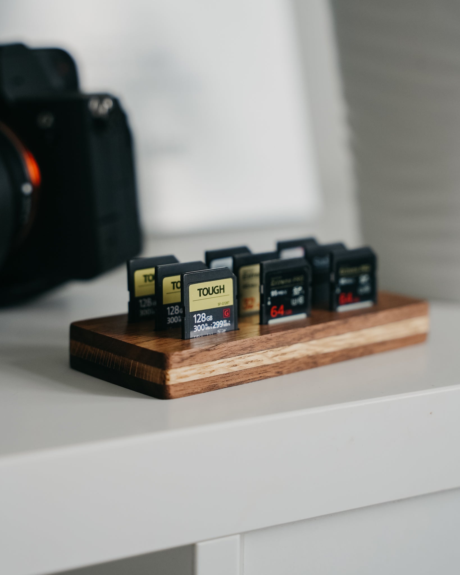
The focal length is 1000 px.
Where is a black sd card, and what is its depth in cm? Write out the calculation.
Pixel: (209, 302)
Endpoints: (199, 337), (216, 268)
Apparent span = √((216 − 199)² + (337 − 268)²) = 71 px
Actual span ≈ 2.9 cm
Distance = focal length × actual span ÷ apparent span = 1000 × 2.9 ÷ 71 = 40.8 cm
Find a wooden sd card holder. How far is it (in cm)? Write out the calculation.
Pixel: (239, 346)
Endpoints: (70, 363), (427, 326)
Apparent span = √((427 − 70)² + (363 − 326)²) = 359 px
Actual span ≈ 14.9 cm
Distance = focal length × actual span ÷ apparent span = 1000 × 14.9 ÷ 359 = 41.5 cm
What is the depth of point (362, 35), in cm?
59.0
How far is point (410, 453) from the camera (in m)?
0.395
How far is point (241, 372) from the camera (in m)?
0.409
